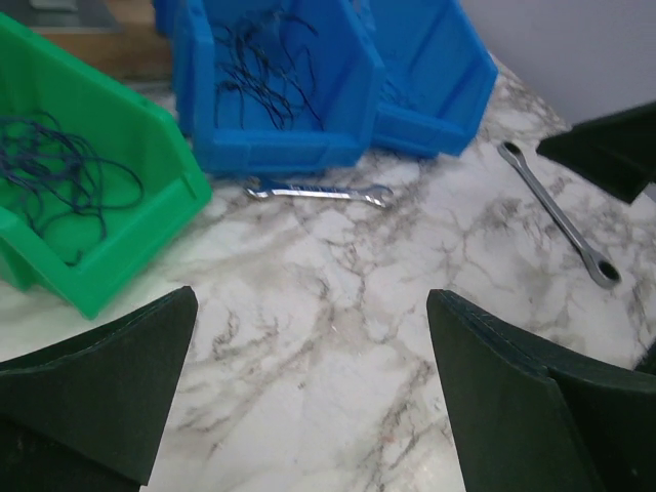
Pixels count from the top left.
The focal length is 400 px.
How far is the wooden board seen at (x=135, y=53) from the end of the gripper fingers? Use a full sentence. Right now, the wooden board is 14 inches from the gripper tips.
